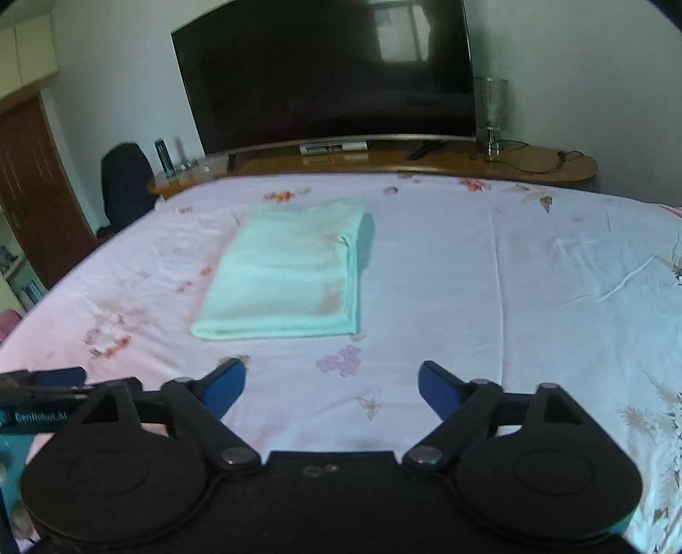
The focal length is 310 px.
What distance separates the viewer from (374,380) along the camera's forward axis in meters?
0.277

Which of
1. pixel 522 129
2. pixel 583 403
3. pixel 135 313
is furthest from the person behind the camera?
pixel 522 129

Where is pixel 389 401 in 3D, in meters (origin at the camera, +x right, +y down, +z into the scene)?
(0.047, 0.093, 0.258)

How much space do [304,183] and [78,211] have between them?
3174mm

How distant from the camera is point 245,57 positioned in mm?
942

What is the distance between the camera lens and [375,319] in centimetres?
33.6

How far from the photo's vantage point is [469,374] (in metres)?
0.261

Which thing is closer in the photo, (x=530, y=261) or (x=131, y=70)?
(x=530, y=261)

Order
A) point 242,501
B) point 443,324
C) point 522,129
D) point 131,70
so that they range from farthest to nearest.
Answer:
point 131,70
point 522,129
point 443,324
point 242,501

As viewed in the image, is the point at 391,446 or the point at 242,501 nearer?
the point at 242,501

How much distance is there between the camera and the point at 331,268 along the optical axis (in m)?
0.379

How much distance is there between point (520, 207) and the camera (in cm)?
47.0

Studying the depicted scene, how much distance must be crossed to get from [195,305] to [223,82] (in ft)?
3.676

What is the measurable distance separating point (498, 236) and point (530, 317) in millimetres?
166

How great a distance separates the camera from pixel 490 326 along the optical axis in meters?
0.297

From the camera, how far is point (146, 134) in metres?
1.678

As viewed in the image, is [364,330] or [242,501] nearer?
[242,501]

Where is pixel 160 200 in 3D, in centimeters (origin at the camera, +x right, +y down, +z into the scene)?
(-95.8, -51.1, 150.2)

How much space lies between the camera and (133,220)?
1.921 metres

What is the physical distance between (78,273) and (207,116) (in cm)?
96.1

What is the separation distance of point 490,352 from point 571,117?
1225mm

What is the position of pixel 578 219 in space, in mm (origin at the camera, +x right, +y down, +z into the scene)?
(425, -129, 420)

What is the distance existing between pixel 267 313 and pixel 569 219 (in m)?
0.506
